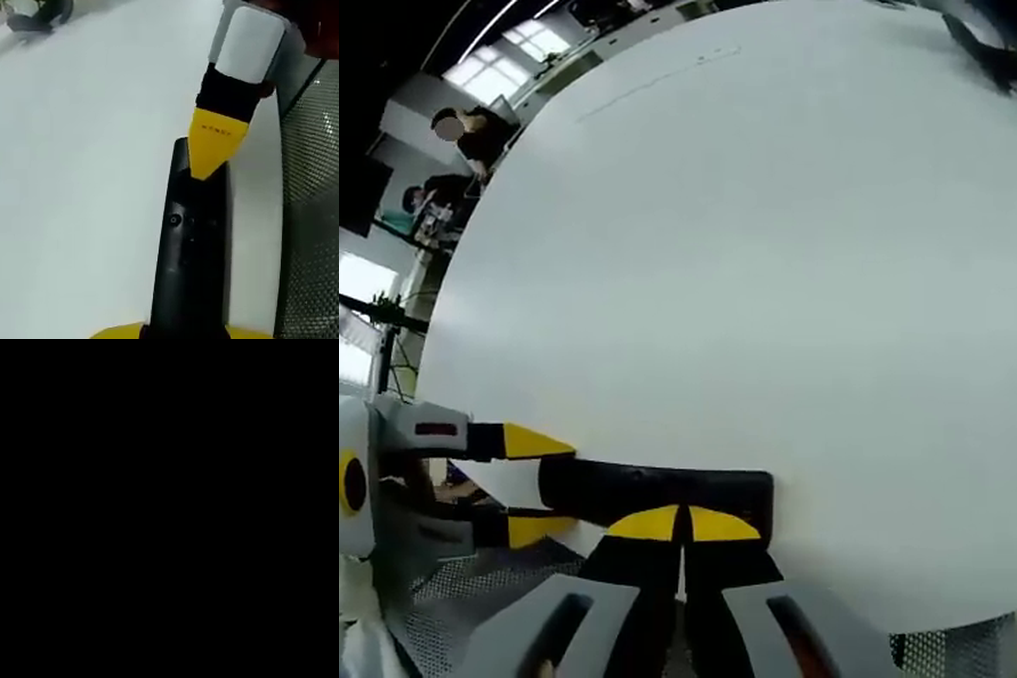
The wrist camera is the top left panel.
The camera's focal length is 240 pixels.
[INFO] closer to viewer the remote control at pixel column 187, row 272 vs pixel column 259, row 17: Pixel column 259, row 17
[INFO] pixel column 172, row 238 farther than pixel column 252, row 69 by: 4.8 centimeters
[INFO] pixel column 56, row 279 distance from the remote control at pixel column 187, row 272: 8.8 centimeters
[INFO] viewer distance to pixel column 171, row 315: 11.1 centimeters
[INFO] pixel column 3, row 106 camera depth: 27.2 centimeters
